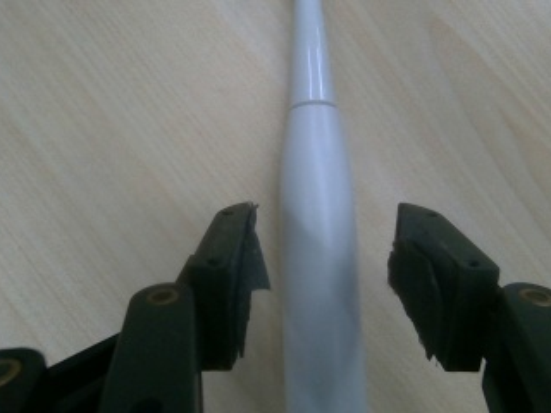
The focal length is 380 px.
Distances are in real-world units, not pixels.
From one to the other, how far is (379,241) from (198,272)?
0.09 m

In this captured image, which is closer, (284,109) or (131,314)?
(131,314)

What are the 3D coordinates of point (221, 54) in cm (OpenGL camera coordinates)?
(-2.0, 5.7, -14.2)

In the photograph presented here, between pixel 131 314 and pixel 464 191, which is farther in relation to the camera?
pixel 464 191

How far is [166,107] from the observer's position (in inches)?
5.47

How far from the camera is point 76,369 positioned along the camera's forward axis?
0.06m

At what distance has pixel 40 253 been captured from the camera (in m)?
0.13

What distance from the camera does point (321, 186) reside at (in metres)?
0.12

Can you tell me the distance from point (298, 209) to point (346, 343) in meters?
0.04

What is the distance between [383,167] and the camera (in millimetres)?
141

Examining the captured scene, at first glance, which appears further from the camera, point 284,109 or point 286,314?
point 284,109

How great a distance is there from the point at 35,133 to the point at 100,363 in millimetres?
105

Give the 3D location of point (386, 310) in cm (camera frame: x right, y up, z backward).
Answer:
(4.1, -3.8, -13.6)

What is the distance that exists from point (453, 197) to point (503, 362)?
8.9cm

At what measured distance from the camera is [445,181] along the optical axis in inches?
5.56

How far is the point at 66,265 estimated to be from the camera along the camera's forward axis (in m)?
0.13

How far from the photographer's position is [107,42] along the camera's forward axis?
0.14 metres

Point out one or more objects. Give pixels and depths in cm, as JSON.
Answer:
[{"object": "white toothbrush handle", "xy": [317, 226], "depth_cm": 11.7}]
